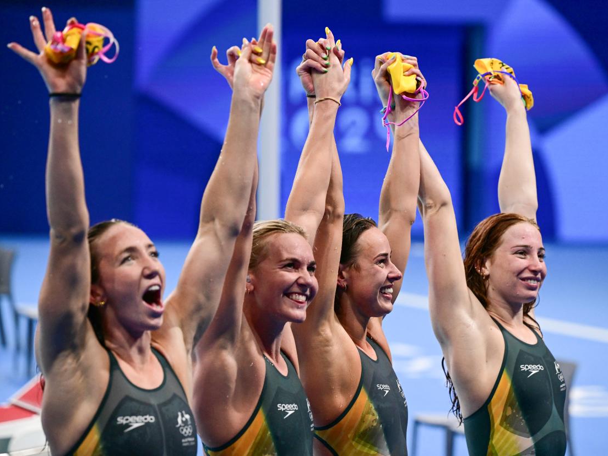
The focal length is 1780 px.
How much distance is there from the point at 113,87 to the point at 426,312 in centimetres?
553

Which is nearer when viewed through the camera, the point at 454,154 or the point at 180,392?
the point at 180,392

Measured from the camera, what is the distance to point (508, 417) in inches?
231

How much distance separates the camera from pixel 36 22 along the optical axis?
3881mm

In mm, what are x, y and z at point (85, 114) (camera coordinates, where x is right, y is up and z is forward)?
(-2648, 1369, 21502)

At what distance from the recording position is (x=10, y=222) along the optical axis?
26145 mm

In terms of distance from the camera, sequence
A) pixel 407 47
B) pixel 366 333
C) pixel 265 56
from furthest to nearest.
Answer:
pixel 407 47, pixel 366 333, pixel 265 56

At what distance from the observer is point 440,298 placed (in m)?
5.89

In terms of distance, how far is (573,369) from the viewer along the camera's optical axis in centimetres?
901

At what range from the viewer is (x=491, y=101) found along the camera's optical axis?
84.2ft

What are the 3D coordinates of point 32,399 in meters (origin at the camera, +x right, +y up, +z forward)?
(-1.21, -0.76, 7.91)

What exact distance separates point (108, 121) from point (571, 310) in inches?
263

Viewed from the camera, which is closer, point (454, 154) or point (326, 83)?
point (326, 83)

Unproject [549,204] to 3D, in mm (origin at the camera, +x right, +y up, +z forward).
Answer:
(3830, 373, 27684)

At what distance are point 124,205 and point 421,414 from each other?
14057mm

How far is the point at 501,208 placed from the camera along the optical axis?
721 cm

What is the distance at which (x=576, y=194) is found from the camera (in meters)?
27.4

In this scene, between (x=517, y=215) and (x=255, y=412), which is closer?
(x=255, y=412)

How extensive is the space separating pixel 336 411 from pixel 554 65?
22.6 metres

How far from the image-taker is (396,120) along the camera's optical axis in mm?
6246

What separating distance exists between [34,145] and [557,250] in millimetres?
9531

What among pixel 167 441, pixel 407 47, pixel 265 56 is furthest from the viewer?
pixel 407 47

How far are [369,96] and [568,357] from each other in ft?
26.6
